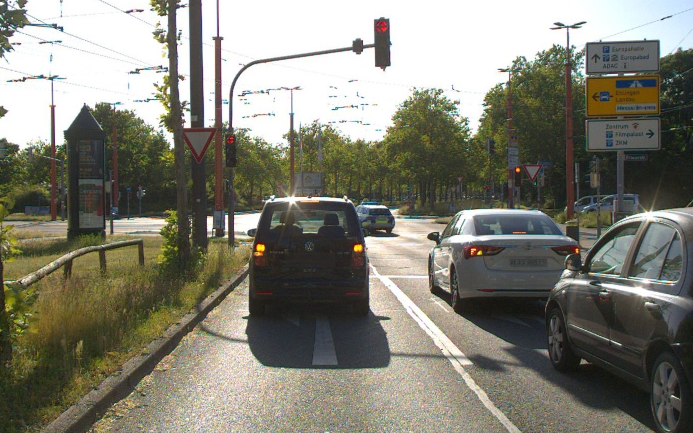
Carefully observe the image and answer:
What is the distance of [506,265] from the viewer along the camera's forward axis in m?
11.4

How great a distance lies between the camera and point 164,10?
1516 centimetres

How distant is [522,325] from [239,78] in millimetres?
12381

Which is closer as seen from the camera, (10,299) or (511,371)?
(10,299)

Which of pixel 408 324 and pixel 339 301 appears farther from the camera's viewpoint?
pixel 339 301

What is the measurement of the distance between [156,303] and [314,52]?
1135 centimetres

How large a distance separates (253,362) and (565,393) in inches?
120

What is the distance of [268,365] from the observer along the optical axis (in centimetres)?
799

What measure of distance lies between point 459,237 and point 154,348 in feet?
19.0

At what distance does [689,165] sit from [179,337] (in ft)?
227

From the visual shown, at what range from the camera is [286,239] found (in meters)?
11.1

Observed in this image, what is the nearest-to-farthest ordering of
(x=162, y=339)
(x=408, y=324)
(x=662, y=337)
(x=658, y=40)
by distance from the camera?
(x=662, y=337) < (x=162, y=339) < (x=408, y=324) < (x=658, y=40)

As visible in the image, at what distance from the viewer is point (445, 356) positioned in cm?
845

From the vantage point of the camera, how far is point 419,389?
7.00 meters

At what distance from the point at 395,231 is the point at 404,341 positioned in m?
34.5

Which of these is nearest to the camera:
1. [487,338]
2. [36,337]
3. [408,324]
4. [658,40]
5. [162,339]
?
[36,337]

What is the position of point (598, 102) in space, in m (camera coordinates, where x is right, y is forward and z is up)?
(7.86, 25.66, 3.40)

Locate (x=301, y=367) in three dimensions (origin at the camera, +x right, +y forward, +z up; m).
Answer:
(-0.43, 7.77, -1.37)

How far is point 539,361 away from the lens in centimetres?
830

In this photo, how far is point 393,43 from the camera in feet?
66.4

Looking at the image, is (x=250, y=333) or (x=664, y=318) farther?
(x=250, y=333)

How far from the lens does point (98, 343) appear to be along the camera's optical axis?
7.69 meters

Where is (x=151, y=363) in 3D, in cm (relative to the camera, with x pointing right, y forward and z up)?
(-176, 732, -126)
